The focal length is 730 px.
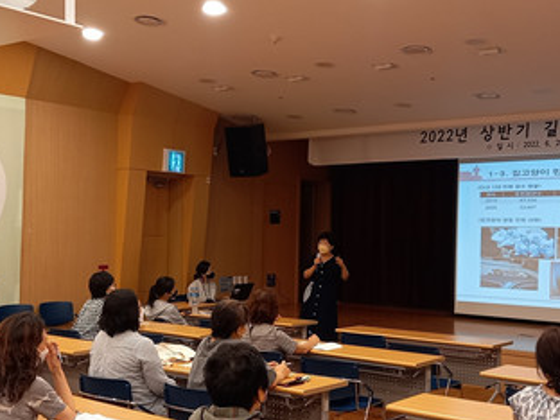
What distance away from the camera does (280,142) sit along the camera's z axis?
1316cm

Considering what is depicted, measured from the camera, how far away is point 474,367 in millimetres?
6126

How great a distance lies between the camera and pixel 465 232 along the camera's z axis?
1084 centimetres

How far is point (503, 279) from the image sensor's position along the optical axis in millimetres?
10417

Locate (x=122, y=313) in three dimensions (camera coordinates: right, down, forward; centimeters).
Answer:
(-91, 60, 417)

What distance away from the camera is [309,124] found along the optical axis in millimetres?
11408

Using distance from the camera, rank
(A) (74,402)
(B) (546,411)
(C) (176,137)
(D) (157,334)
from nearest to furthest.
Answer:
(B) (546,411), (A) (74,402), (D) (157,334), (C) (176,137)

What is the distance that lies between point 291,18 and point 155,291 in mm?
2867

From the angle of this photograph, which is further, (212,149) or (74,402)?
(212,149)

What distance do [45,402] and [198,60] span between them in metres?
5.96

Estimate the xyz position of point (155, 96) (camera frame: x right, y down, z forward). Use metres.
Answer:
(-1.65, -1.50, 9.74)

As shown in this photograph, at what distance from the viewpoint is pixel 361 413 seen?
21.7 feet

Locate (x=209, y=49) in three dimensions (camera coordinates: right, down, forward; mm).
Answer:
(-765, -1725, 7980)

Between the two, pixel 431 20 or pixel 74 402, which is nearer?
pixel 74 402

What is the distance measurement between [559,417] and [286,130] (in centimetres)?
938

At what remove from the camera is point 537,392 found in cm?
294

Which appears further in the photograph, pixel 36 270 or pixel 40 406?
pixel 36 270

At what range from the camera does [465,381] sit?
6180 mm

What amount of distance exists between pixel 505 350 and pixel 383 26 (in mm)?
4152

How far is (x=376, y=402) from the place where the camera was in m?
5.41

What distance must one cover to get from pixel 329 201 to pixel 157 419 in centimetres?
1189

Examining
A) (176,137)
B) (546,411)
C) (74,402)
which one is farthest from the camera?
(176,137)

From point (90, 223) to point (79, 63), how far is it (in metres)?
1.94
